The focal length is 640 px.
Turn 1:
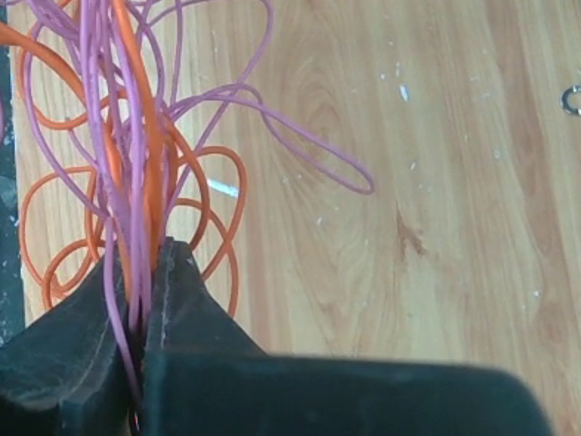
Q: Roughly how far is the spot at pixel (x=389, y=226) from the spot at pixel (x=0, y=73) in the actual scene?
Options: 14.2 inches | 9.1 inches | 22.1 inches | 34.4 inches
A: 9.1 inches
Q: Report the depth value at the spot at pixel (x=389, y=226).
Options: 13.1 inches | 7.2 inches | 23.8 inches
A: 13.1 inches
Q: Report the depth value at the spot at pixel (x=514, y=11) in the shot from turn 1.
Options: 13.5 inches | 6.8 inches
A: 13.5 inches
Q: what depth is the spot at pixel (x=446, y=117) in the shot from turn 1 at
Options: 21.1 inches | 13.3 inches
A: 13.3 inches
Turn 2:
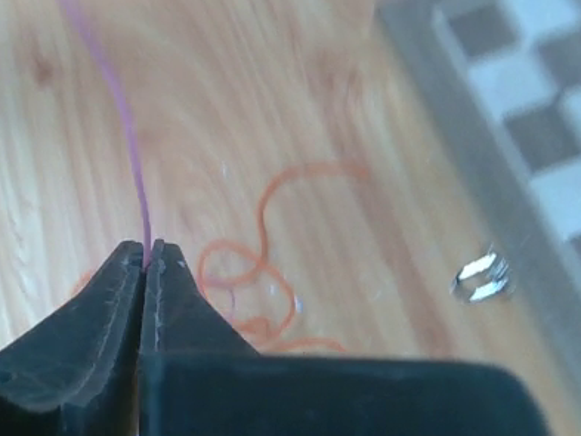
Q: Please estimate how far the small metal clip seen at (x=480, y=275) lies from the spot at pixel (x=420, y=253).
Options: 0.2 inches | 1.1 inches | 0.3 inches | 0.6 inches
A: 1.1 inches
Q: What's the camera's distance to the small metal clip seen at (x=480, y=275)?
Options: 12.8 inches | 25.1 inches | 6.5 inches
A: 12.8 inches
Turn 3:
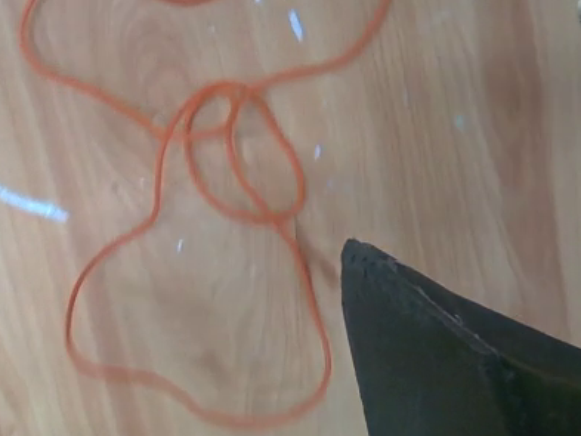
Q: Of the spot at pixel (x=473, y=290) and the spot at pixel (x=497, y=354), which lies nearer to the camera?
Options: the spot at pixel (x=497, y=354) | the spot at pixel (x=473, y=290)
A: the spot at pixel (x=497, y=354)
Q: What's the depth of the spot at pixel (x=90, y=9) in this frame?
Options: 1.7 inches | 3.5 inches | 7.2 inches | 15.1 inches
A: 7.2 inches
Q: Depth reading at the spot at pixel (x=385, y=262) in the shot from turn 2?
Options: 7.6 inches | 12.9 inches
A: 12.9 inches
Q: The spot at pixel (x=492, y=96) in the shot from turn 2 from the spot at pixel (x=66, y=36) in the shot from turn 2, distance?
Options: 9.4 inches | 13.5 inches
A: 9.4 inches
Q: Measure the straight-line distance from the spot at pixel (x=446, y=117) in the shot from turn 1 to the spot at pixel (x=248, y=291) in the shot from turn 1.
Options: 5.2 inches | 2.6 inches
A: 5.2 inches
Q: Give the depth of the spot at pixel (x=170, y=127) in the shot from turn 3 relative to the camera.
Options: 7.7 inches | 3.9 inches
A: 7.7 inches
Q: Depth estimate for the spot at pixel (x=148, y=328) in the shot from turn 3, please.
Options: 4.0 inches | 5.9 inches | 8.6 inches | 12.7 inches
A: 8.6 inches
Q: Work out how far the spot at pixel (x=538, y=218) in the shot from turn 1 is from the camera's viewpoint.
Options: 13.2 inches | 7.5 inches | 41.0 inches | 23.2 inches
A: 13.2 inches
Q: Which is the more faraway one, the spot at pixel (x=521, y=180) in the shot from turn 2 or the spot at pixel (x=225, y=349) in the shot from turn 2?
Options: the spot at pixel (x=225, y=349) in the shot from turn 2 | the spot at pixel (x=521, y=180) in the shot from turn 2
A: the spot at pixel (x=521, y=180) in the shot from turn 2
